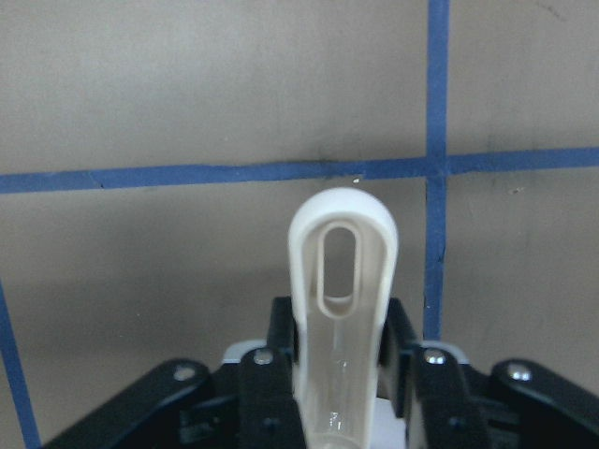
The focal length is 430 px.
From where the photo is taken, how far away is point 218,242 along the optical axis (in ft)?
0.753

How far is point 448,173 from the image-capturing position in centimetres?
22.1

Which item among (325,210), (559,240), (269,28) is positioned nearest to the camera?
(325,210)

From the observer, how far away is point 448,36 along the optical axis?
0.678 ft

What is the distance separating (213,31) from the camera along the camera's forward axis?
20.8 cm

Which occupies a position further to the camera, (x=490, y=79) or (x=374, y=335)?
(x=490, y=79)

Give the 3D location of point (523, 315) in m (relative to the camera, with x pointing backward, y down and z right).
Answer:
(-0.238, 0.051, 0.121)

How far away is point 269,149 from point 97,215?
96 millimetres

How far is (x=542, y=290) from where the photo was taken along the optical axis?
235mm

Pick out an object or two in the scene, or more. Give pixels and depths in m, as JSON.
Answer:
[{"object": "dustpan handle", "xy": [342, 282], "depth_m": 0.232}]

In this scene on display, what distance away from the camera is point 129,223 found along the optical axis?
0.227 meters

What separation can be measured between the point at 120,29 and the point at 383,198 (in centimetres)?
15.4

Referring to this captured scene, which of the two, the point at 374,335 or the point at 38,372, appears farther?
the point at 38,372

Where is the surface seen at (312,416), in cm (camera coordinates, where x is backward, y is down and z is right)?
(-16.6, 7.4, 0.3)

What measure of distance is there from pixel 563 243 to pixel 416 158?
0.092 meters

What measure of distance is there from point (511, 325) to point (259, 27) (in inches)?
8.09

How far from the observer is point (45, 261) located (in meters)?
0.231

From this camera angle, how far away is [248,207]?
0.226m
